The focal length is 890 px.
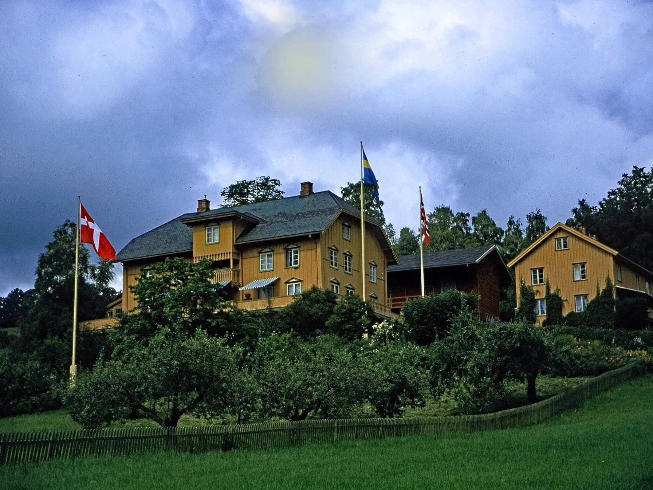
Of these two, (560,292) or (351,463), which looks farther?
(560,292)

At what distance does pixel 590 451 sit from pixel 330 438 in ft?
27.8

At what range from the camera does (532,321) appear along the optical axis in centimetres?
6548

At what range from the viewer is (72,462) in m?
22.6

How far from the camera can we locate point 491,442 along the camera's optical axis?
27680 mm

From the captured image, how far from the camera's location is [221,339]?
31818 millimetres

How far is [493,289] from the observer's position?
7067 centimetres

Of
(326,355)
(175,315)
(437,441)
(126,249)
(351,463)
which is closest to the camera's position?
(351,463)

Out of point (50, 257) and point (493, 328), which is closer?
point (493, 328)

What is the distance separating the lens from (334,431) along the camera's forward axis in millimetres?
29218

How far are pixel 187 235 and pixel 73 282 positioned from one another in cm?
886

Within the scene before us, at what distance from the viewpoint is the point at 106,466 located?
2246 cm

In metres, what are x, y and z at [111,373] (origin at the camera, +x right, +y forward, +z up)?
(-7.22, 29.81, -4.32)

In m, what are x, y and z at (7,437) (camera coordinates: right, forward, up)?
(-7.93, 22.14, -4.80)

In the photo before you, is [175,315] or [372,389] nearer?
[372,389]

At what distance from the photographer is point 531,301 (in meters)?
68.5

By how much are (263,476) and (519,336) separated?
1832cm

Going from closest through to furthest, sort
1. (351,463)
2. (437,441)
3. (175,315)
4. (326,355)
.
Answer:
(351,463), (437,441), (326,355), (175,315)

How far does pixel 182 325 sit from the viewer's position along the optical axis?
48011 mm

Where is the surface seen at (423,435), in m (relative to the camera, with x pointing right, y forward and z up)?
(3.35, 30.89, -6.62)

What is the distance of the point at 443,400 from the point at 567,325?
22543mm

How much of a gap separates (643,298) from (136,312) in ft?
117

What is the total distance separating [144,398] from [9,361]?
26.7 meters
